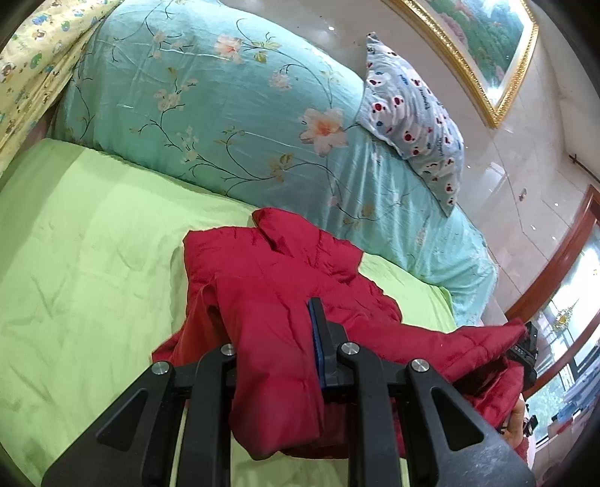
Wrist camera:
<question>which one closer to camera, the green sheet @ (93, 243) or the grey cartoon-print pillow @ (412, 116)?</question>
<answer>the green sheet</answer>
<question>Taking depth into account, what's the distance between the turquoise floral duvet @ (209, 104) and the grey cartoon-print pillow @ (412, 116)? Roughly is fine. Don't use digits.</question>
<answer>forty-six centimetres</answer>
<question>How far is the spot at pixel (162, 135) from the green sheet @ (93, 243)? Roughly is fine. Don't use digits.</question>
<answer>twenty-four centimetres</answer>
